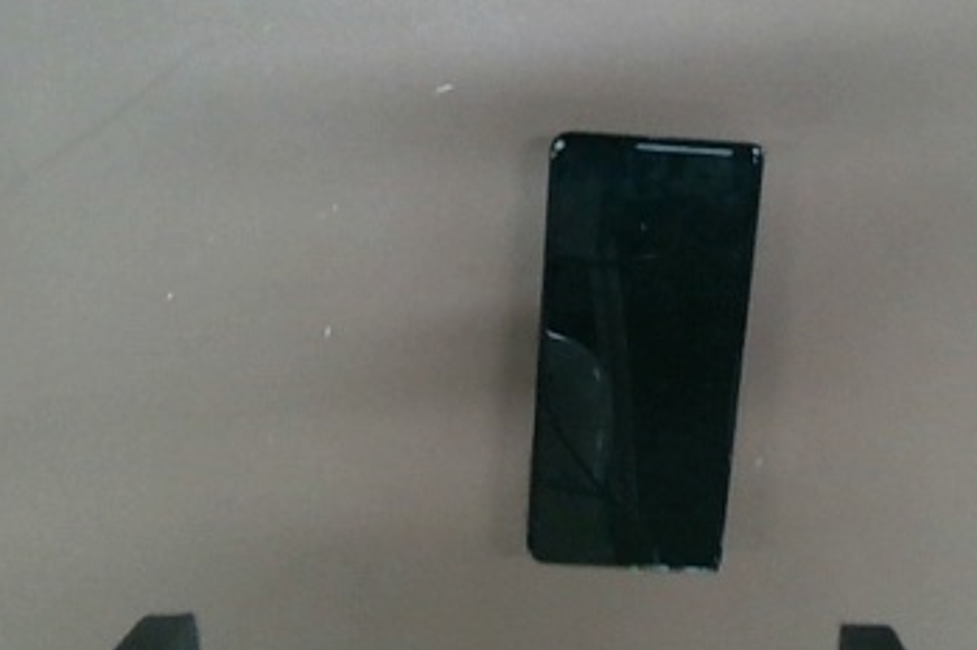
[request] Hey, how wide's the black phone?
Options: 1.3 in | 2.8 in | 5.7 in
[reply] 2.8 in
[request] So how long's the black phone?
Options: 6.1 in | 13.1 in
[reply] 6.1 in
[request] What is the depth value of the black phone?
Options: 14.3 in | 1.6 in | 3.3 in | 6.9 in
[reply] 14.3 in
